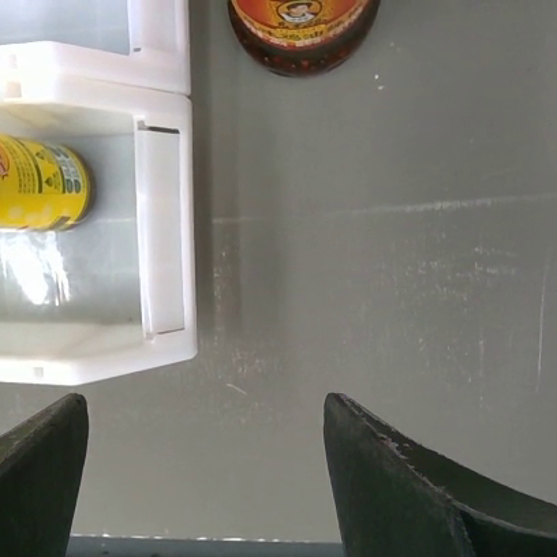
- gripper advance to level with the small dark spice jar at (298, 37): 13.5 centimetres
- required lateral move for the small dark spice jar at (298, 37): right
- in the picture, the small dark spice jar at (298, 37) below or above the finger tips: above
